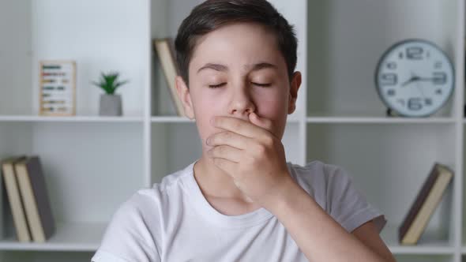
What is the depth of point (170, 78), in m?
2.16
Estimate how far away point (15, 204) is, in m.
2.12
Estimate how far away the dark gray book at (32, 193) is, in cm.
213.3
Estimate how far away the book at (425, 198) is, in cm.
211.1
